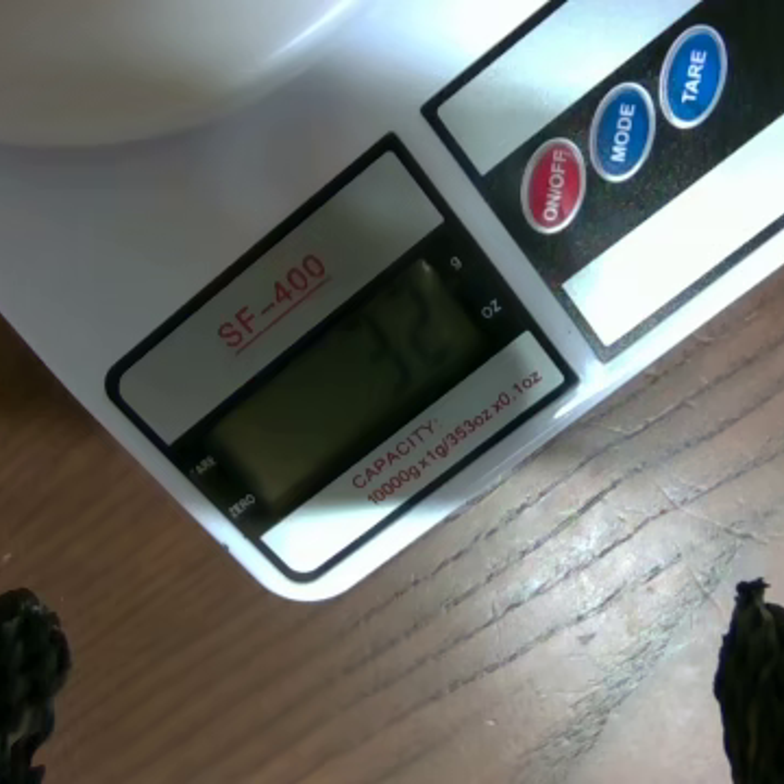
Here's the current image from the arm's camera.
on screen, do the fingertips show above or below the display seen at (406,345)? below
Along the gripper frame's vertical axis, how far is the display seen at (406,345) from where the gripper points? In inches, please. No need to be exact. 1 up
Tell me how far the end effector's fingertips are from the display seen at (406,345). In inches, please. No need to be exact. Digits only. 2
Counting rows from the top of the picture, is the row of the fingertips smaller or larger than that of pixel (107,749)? smaller
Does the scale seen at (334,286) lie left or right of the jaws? left
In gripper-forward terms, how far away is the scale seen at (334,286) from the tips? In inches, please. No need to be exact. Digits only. 2
